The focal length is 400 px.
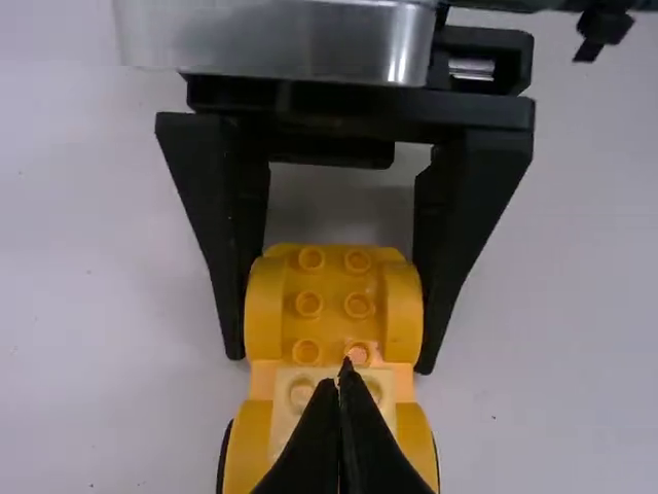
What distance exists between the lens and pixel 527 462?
0.135m

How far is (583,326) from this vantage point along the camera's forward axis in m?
0.158

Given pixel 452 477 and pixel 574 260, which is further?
pixel 574 260

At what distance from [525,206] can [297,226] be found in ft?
0.342

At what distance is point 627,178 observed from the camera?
0.636ft

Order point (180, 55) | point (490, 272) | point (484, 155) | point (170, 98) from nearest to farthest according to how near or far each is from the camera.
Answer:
point (180, 55), point (484, 155), point (490, 272), point (170, 98)

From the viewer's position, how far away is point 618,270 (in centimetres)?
17.0

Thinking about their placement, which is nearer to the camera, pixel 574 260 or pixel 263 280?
pixel 263 280

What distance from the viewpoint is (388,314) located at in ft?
0.408

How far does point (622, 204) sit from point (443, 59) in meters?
0.135

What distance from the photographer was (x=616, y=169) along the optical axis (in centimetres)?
19.6

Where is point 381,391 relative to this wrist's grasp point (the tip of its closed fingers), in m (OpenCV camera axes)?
(0.013, 0.008, 0.027)

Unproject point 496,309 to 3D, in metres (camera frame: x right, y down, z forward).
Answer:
(0.063, 0.023, 0.160)

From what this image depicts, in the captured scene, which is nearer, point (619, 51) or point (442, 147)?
point (442, 147)

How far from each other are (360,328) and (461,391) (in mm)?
47

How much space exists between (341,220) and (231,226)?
0.066 m

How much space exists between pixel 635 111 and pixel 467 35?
0.168 meters

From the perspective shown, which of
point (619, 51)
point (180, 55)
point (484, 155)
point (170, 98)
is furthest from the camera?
point (619, 51)

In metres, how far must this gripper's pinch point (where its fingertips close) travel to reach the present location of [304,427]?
0.028

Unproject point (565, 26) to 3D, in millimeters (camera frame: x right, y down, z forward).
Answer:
(141, -139, 246)

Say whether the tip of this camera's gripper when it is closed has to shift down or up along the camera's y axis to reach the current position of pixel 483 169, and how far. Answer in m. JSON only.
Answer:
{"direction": "up", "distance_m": 0.056}

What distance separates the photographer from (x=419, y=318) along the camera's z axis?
0.410ft

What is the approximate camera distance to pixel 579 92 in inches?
8.66

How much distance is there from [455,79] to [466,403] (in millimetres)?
108

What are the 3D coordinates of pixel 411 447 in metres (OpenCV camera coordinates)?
(0.020, 0.054, 0.111)

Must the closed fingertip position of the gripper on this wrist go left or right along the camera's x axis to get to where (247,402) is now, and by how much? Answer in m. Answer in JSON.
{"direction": "left", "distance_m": 0.028}

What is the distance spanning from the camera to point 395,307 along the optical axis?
0.409 feet
